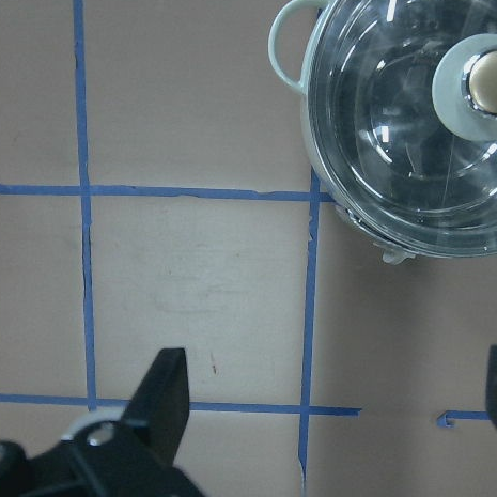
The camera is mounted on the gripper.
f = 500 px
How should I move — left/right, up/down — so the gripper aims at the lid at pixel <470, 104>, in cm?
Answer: About 9.1 centimetres to the right and 8.9 centimetres up.
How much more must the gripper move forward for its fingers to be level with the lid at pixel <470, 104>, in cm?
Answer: 17.7 centimetres more.
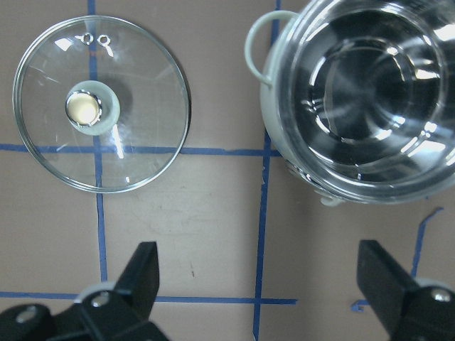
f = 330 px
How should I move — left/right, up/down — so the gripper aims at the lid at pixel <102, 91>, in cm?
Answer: About 17.9 centimetres to the left and 8.0 centimetres up.
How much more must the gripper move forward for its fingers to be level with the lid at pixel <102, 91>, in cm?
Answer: 26.7 centimetres more.
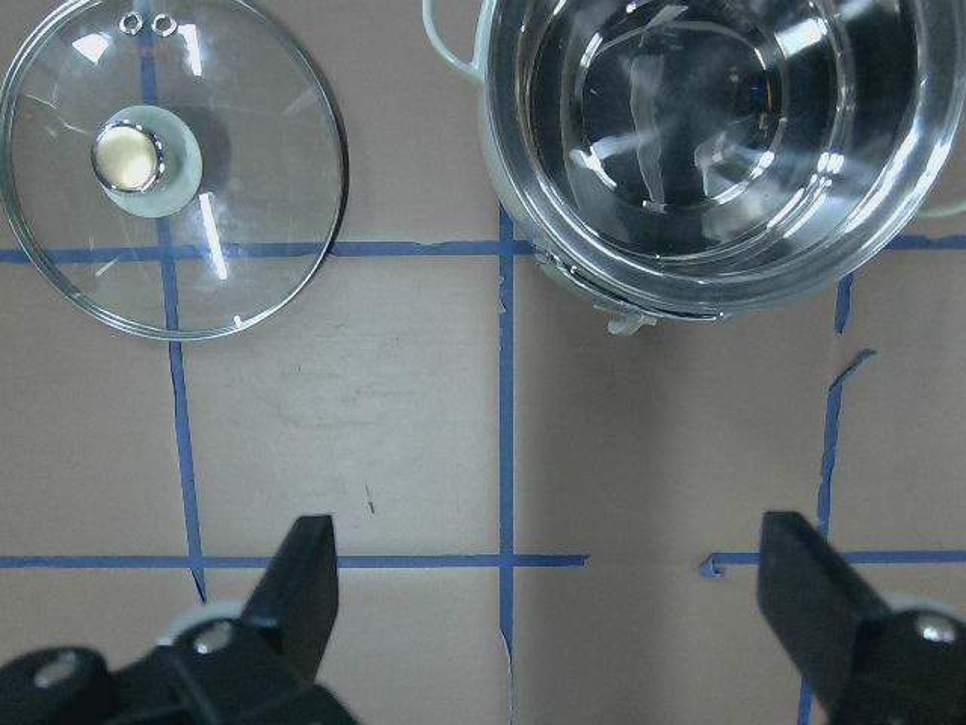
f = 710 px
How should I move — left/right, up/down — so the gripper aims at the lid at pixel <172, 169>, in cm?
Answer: About 21.9 centimetres to the left and 9.6 centimetres up.
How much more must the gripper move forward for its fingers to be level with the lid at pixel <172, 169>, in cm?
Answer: 30.0 centimetres more.
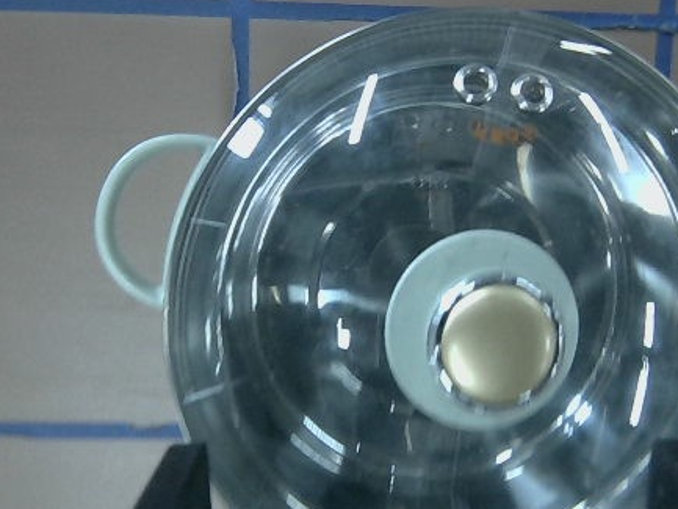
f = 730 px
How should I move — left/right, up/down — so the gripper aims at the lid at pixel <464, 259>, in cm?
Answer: About 1.7 centimetres to the right and 2.9 centimetres up.
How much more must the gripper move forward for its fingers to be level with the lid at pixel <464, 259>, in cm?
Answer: 9.8 centimetres more.
